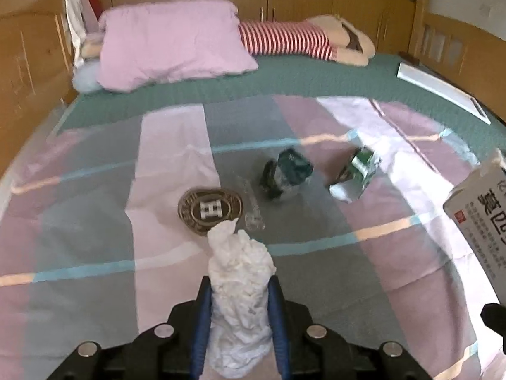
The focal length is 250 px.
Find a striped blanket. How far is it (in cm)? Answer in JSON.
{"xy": [94, 256], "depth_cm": 27.1}
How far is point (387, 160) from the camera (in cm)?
38.7
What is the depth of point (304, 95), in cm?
56.5
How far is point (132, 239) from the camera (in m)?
0.29
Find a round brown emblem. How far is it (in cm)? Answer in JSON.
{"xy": [202, 207], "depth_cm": 31.9}
